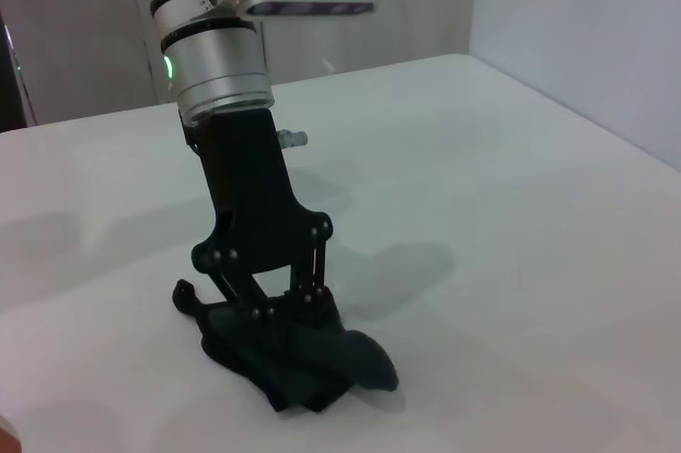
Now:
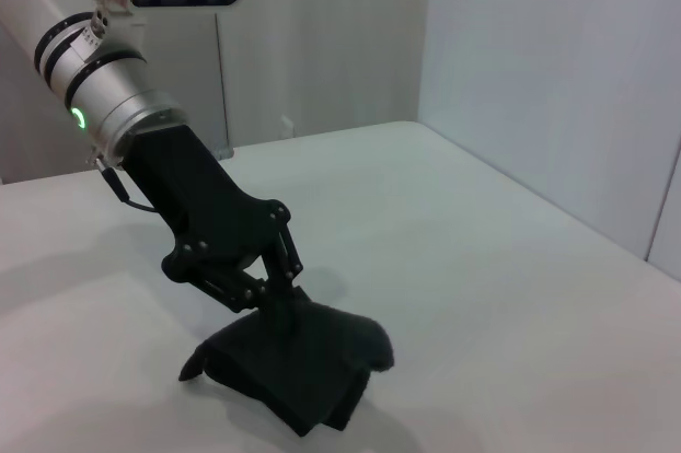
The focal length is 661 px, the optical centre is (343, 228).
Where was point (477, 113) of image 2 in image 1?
[534, 42]
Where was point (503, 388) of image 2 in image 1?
[561, 317]
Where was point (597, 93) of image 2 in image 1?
[666, 16]
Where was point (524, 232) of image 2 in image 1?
[583, 164]
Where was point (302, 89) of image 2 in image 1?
[345, 26]
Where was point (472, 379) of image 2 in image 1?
[529, 307]
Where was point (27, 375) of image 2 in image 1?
[91, 296]
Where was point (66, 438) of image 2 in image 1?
[131, 354]
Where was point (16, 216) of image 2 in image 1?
[72, 146]
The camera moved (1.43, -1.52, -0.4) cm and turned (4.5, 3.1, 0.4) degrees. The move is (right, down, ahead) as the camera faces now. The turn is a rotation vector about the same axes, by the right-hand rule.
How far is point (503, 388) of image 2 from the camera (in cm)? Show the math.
In image 1: (561, 317)
Lens distortion: small
Without the rotation = (561, 317) rotated by (-4.5, -3.1, -0.4) degrees = (525, 367)
Disparity in x = 525 − 503 = 22 px
Pixels from centre = 525 − 343 = 182 px
Depth = (focal length × move right − pixels from centre × move ahead) / disparity = (661 × 1.43 − 182 × (-0.4)) / 22 = (945.23 − (-72.8)) / 22 = 1018.03 / 22 = 46.3 cm
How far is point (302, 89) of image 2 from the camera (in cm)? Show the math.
In image 1: (345, 26)
Lens distortion: small
Without the rotation = (345, 26) rotated by (-4.5, -3.1, -0.4) degrees = (308, 81)
Disparity in y = 81 − 89 = -8 px, too small to triangulate
Depth ≈ 156.9 cm
